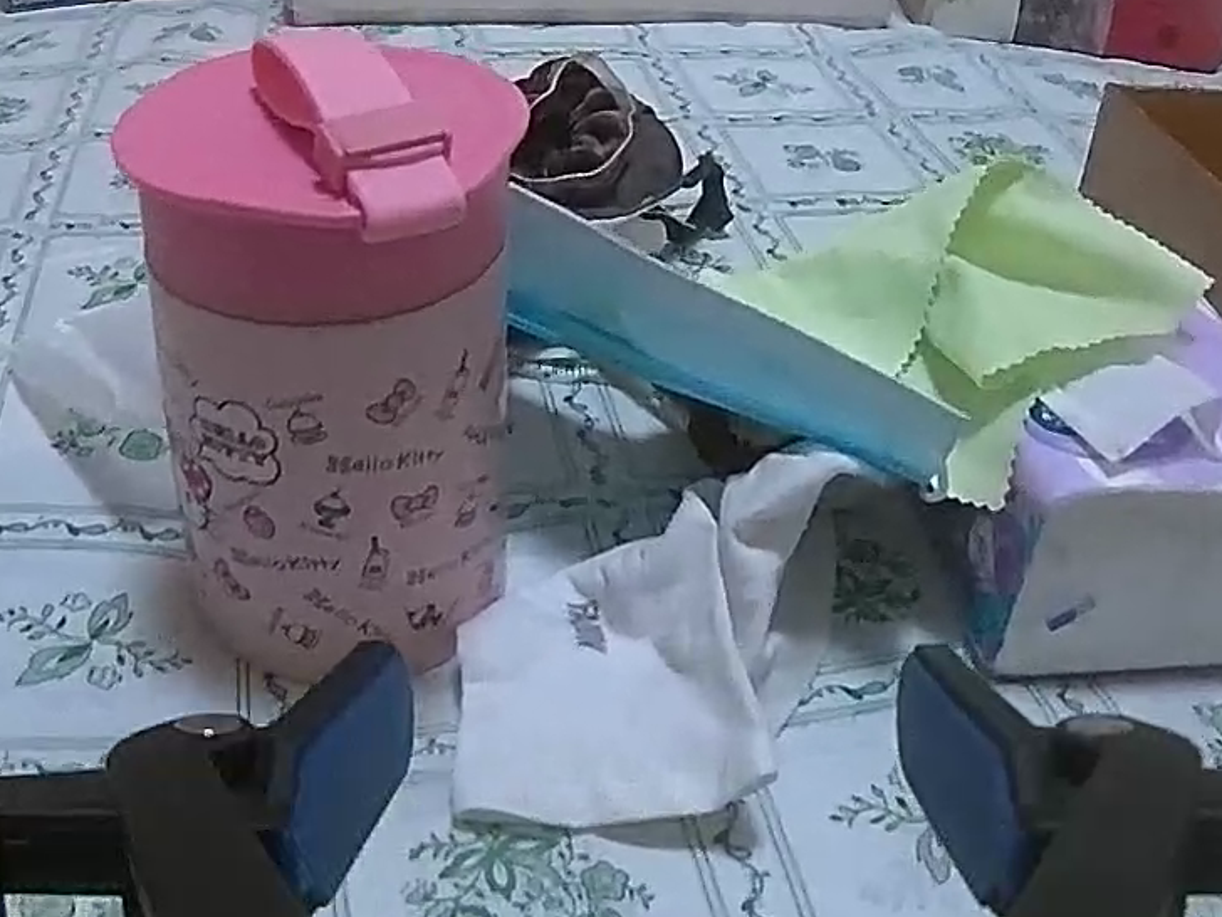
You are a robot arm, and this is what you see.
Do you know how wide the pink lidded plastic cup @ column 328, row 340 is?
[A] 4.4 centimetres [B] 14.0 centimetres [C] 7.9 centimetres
[C]

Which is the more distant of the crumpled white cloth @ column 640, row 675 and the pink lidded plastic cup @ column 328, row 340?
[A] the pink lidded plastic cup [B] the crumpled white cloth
[B]

